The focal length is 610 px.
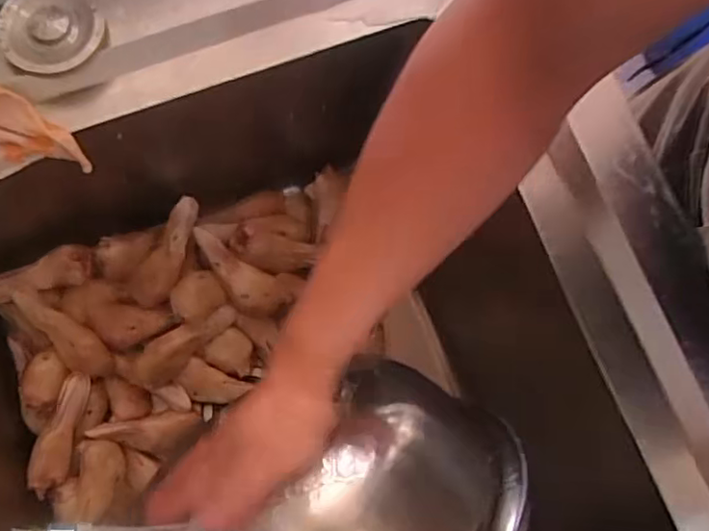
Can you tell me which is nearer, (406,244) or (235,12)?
(406,244)

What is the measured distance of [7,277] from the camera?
62.3cm

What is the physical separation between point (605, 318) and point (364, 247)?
0.220 m

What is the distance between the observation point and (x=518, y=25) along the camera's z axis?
31.7 cm

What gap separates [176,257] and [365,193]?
0.325 metres

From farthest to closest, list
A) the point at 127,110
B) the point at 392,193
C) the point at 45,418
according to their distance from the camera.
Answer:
1. the point at 45,418
2. the point at 127,110
3. the point at 392,193

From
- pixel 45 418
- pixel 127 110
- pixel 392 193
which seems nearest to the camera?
pixel 392 193

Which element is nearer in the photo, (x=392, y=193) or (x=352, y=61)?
(x=392, y=193)

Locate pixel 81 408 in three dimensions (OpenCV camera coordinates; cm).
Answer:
(-29.0, 15.1, 58.8)

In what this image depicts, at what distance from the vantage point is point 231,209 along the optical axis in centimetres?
73.3

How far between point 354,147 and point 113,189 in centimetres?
28.9

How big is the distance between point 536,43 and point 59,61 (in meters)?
0.349

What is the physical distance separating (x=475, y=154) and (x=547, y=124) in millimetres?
39

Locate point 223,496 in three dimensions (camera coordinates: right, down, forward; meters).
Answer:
(-0.080, 0.139, 0.345)

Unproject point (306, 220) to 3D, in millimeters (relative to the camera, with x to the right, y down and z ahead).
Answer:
(-66, -53, 763)

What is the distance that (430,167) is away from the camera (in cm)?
37.0

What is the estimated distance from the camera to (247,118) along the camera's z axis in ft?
2.191

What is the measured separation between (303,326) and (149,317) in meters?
0.334

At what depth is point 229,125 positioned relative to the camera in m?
0.666

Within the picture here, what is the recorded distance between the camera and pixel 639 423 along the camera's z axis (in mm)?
486

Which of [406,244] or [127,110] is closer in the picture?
[406,244]

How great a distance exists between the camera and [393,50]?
64.8 cm

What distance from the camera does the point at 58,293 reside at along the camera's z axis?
647 mm
